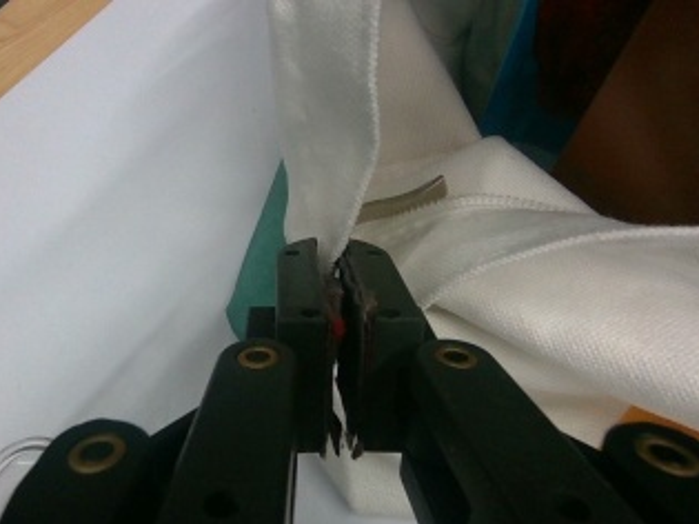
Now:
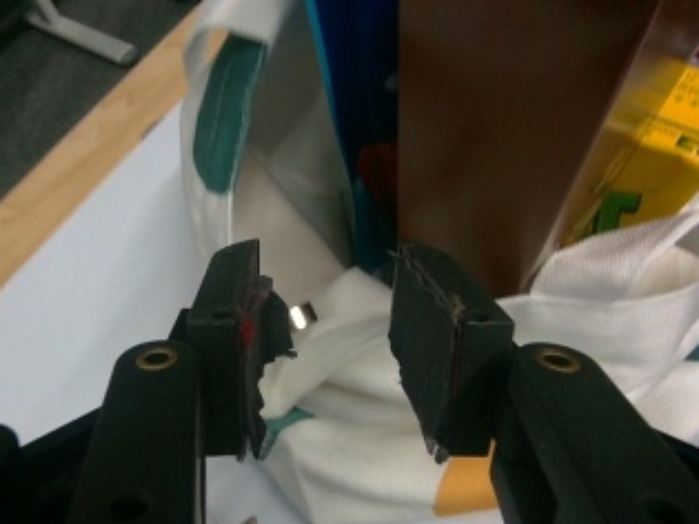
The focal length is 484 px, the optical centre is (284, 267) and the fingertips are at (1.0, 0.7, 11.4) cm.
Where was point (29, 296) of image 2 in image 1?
[8, 136]
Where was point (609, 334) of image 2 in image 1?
out of view
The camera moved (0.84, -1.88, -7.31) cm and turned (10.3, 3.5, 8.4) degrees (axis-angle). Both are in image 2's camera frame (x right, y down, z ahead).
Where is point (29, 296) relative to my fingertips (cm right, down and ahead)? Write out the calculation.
In image 1: (8, 136)
Lens distortion: small
With the camera's turn undone = (8, 136) rotated by (-10.3, -3.5, -8.4) degrees = (-35, 266)
Parallax in x = -35 - 29 = -64 px
Pixels from centre = -35 - 284 = -319 px
Depth = (focal length * move right - pixels from centre * move ahead) / parallax = (484 * 0.84 - (-319) * (-7.31)) / (-64) = (406.56 - 2331.89) / (-64) = -1925.33 / (-64) = 30.1 cm
Right of the camera = (x - centre x) * depth / focal length = (29 - 284) * 30.1 / 484 = -15.9 cm
Down from the camera = (y - centre y) * depth / focal length = (296 - 267) * 30.1 / 484 = 1.8 cm
From the fingertips = (right, down, depth) - fingertips = (-15.9, 1.8, 30.1) - (1.0, 0.7, 11.4) = (-16.9, 1.1, 18.7) cm
Would closing now pinch that exact spot? no
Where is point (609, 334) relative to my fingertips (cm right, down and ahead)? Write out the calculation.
In image 1: out of view, so can't triangulate
Depth by eye: about 14.0 cm
Right of the camera = (x - centre x) * depth / focal length = (609 - 284) * 14.0 / 484 = 9.4 cm
Down from the camera = (y - centre y) * depth / focal length = (334 - 267) * 14.0 / 484 = 1.9 cm
From the fingertips = (right, down, depth) - fingertips = (9.4, 1.9, 14.0) - (1.0, 0.7, 11.4) = (8.4, 1.2, 2.6) cm
Would closing now pinch that exact spot? no
